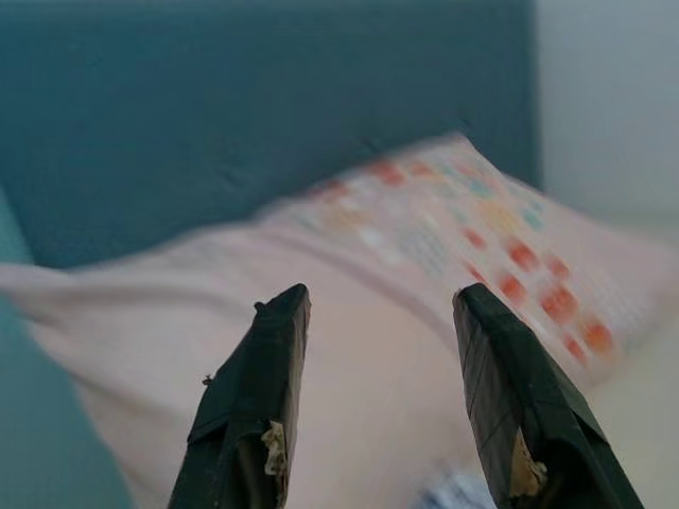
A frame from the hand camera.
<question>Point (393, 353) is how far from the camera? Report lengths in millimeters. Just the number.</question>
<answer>346</answer>
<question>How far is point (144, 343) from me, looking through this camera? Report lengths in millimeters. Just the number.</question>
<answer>331</answer>
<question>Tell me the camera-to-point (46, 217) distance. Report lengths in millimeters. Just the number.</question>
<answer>417</answer>
